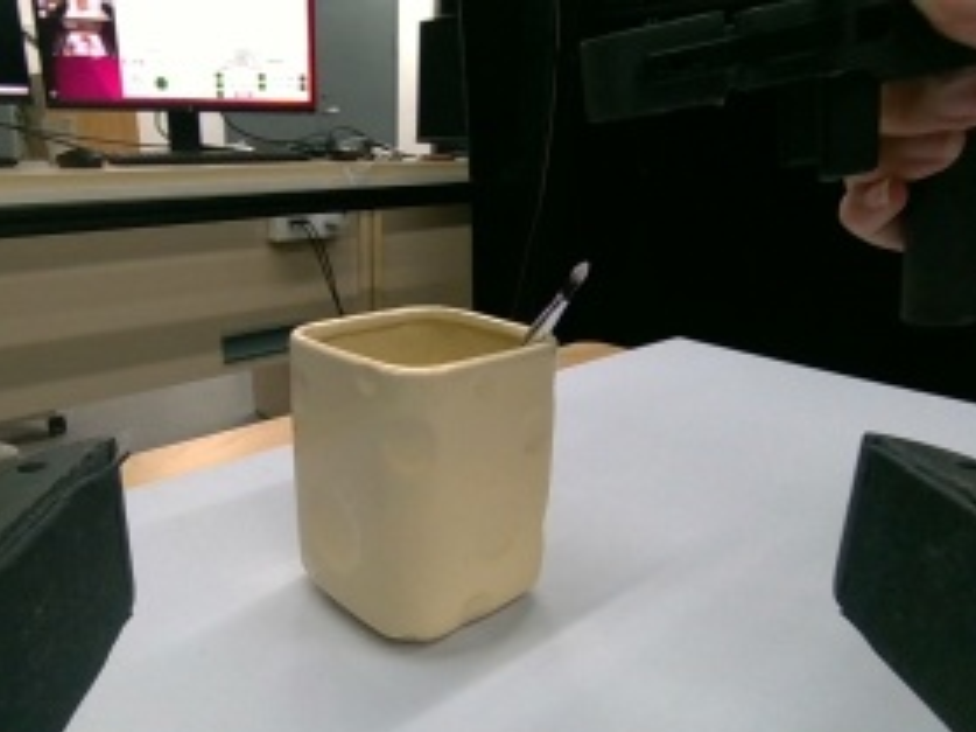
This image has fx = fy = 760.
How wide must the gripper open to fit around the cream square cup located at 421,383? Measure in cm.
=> Approximately 9.7 centimetres.
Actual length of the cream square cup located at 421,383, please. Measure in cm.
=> I'd say 13.7 centimetres.
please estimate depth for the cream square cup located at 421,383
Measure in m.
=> Around 0.241 metres.
